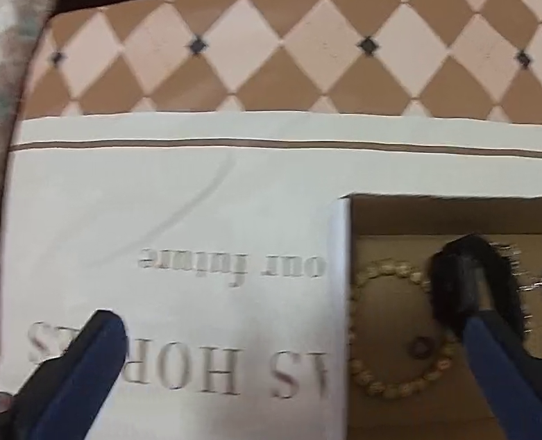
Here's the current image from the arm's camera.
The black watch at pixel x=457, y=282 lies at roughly 19.7 centimetres from the camera.
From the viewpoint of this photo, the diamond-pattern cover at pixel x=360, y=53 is 26.8 centimetres away.
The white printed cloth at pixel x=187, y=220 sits 25.4 centimetres from the camera.
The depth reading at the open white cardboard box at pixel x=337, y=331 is 16.6 centimetres.
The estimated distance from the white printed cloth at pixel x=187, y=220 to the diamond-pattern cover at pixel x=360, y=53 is 15.8 centimetres.
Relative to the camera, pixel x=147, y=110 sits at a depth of 27.3 centimetres.
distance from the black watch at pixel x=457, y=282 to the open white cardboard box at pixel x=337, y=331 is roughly 7.5 centimetres
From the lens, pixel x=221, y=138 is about 26.3 centimetres away.
